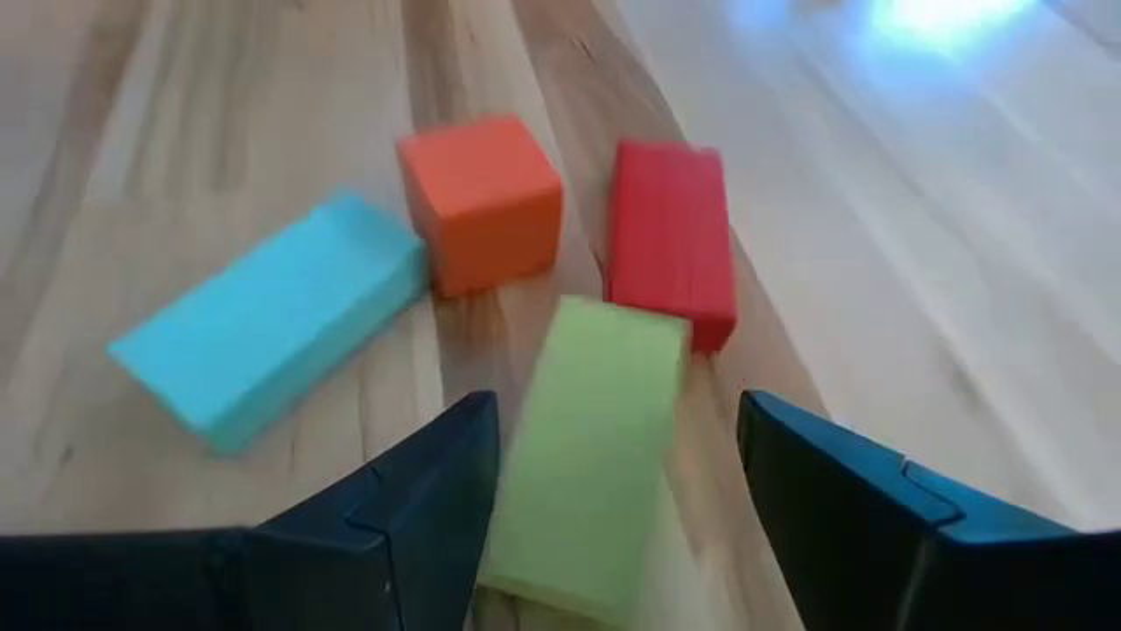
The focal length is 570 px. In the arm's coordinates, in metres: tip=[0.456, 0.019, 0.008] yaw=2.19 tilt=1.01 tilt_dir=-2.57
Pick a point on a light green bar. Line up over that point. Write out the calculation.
Light green bar: pixel (587, 446)
Spot straight below the gripper: (624, 422)
Offset right in the image: about -0.008 m
Offset up in the image: about -0.006 m
Image right, in the arm's axes = (cos(yaw), sin(yaw)) = (cos(2.19), sin(2.19)) = (-0.580, 0.814)
Image up, in the arm's axes = (-sin(yaw), cos(yaw)) = (-0.814, -0.580)
Move = offset right * image right + offset up * image up = -0.008 * (-0.580, 0.814) + (-0.006) * (-0.814, -0.580) = (0.010, -0.003) m
Target = tip + move = (0.456, 0.019) + (0.010, -0.003) = (0.466, 0.016) m
Distance to move = sqrt(0.010^2 + (-0.003)^2) = 0.010 m
Lined up before the move (within 0.02 m)? 0.010 < 0.02, so yes
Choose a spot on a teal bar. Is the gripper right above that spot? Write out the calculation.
Teal bar: pixel (263, 342)
Spot straight below the gripper: (624, 422)
Offset right in the image: about -0.073 m
Offset up in the image: about 0.014 m
Image right, in the arm's axes = (cos(yaw), sin(yaw)) = (cos(2.19), sin(2.19)) = (-0.580, 0.814)
Image up, in the arm's axes = (-sin(yaw), cos(yaw)) = (-0.814, -0.580)
Move = offset right * image right + offset up * image up = -0.073 * (-0.580, 0.814) + 0.014 * (-0.814, -0.580) = (0.031, -0.068) m
Target = tip + move = (0.456, 0.019) + (0.031, -0.068) = (0.487, -0.049) m
Distance to move = sqrt(0.031^2 + (-0.068)^2) = 0.075 m
Lined up (within 0.02 m)? 0.075 >= 0.02, so no
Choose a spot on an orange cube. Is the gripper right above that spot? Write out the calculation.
Orange cube: pixel (480, 198)
Spot straight below the gripper: (624, 422)
Offset right in the image: about -0.032 m
Offset up in the image: about 0.045 m
Image right, in the arm's axes = (cos(yaw), sin(yaw)) = (cos(2.19), sin(2.19)) = (-0.580, 0.814)
Image up, in the arm's axes = (-sin(yaw), cos(yaw)) = (-0.814, -0.580)
Move = offset right * image right + offset up * image up = -0.032 * (-0.580, 0.814) + 0.045 * (-0.814, -0.580) = (-0.018, -0.052) m
Target = tip + move = (0.456, 0.019) + (-0.018, -0.052) = (0.438, -0.033) m
Distance to move = sqrt((-0.018)^2 + (-0.052)^2) = 0.055 m
Lined up (within 0.02 m)? 0.055 >= 0.02, so no
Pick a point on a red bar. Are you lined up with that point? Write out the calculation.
Red bar: pixel (671, 237)
Spot straight below the gripper: (624, 422)
Offset right in the image: about 0.014 m
Offset up in the image: about 0.050 m
Image right, in the arm's axes = (cos(yaw), sin(yaw)) = (cos(2.19), sin(2.19)) = (-0.580, 0.814)
Image up, in the arm's axes = (-sin(yaw), cos(yaw)) = (-0.814, -0.580)
Move = offset right * image right + offset up * image up = 0.014 * (-0.580, 0.814) + 0.050 * (-0.814, -0.580) = (-0.049, -0.018) m
Target = tip + move = (0.456, 0.019) + (-0.049, -0.018) = (0.407, 0.001) m
Distance to move = sqrt((-0.049)^2 + (-0.018)^2) = 0.052 m
Lined up (within 0.02 m)? 0.052 >= 0.02, so no
